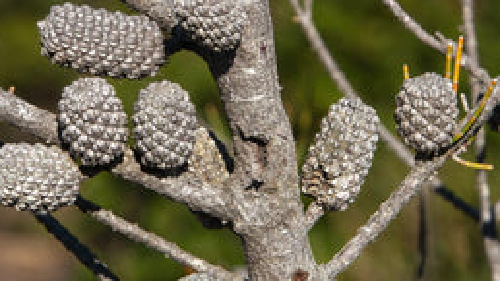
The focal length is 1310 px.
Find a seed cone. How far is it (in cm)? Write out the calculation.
Position in the image: (101, 41)
Endpoints: (39, 30), (163, 53)
Apparent size = √((163 - 39)² + (53 - 30)²) = 126 px
Real size ≈ 2.7 cm
Depth = focal length × real size / apparent size = 1310 × 2.7 / 126 = 28.1 cm
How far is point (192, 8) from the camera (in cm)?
26.6
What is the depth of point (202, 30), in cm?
26.7
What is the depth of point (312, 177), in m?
0.290
